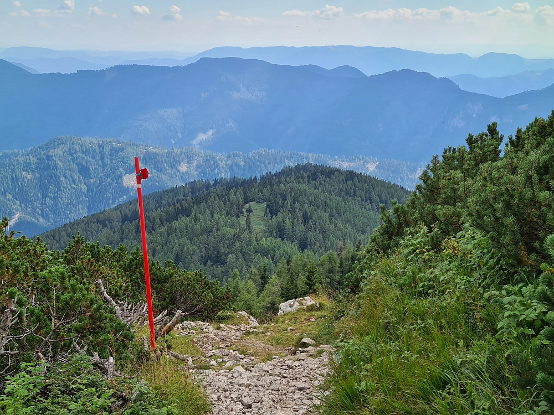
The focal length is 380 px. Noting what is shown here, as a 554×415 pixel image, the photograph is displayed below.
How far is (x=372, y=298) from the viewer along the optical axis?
20.9 feet

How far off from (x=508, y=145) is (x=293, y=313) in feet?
32.2

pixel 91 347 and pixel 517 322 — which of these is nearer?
pixel 517 322

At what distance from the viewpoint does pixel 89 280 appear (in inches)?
327

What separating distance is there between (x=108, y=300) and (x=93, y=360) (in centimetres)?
255

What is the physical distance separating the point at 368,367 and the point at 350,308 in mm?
3906

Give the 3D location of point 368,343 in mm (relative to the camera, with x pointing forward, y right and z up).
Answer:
(4871, 1174, -1759)

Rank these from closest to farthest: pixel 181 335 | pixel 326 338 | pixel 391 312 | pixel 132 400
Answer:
pixel 132 400
pixel 391 312
pixel 326 338
pixel 181 335

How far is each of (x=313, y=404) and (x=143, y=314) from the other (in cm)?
496

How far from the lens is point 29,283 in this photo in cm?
600

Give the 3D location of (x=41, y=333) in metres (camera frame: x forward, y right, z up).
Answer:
(5.06, -3.15, -1.69)

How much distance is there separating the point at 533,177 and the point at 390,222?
6.34 metres

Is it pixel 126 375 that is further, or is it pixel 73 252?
pixel 73 252

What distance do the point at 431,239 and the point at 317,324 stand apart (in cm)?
525

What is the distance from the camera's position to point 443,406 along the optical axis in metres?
3.13

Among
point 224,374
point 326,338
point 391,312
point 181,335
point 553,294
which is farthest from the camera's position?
point 181,335

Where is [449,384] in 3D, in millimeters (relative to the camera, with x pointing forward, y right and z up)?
(3268, 1486, -1534)

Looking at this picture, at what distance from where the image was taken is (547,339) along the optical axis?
2543 millimetres

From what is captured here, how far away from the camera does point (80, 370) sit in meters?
4.97

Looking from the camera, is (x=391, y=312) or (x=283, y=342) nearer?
(x=391, y=312)

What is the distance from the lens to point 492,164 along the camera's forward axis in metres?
5.46

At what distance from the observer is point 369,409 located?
3.74 m

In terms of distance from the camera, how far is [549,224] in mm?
3473
